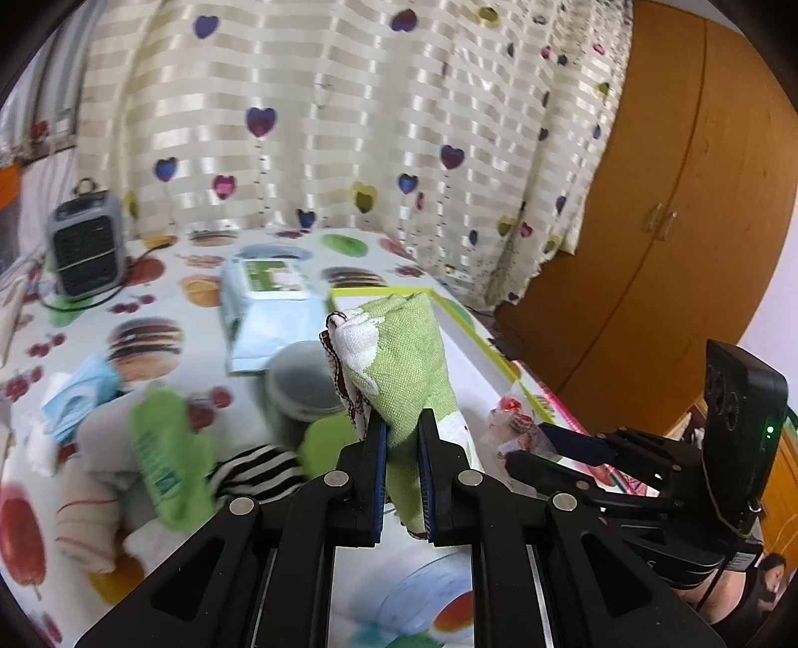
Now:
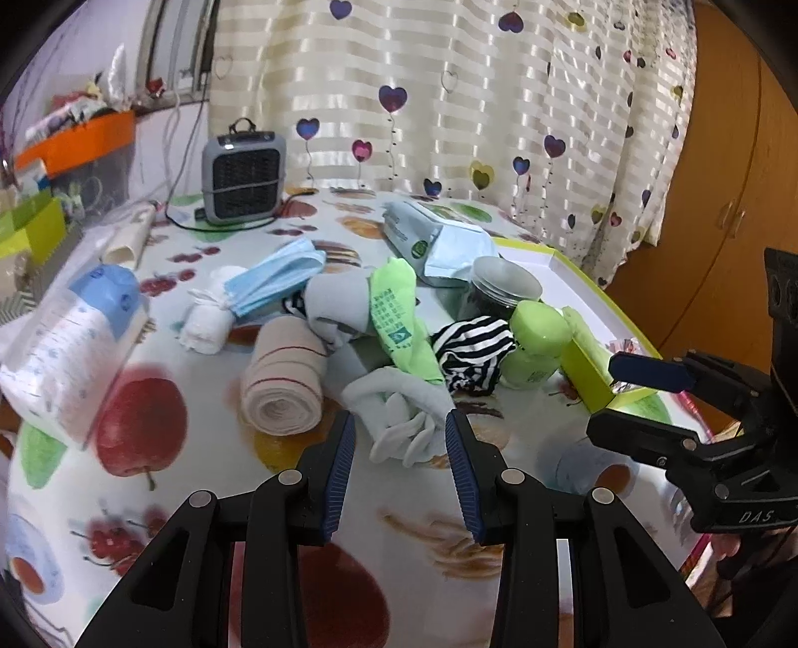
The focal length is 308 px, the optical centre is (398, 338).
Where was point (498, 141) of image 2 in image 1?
[382, 158]
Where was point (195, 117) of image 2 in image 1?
[66, 165]
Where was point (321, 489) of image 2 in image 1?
on the gripper
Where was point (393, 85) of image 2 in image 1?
[261, 106]
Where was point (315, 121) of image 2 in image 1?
[174, 160]
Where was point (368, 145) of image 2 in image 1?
[231, 179]
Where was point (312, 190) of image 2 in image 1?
[172, 239]
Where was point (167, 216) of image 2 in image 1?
[37, 287]
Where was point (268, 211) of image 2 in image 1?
[113, 280]
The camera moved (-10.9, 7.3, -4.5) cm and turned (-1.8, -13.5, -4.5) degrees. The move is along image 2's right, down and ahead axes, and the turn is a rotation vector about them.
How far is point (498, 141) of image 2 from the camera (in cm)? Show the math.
Same point in image 1: (382, 158)
Lens distortion: too large to triangulate
Estimated depth ≈ 59.5 cm
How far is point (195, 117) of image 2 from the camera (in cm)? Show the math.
Same point in image 1: (66, 165)
Lens distortion: too large to triangulate
Estimated depth ≈ 39.7 cm
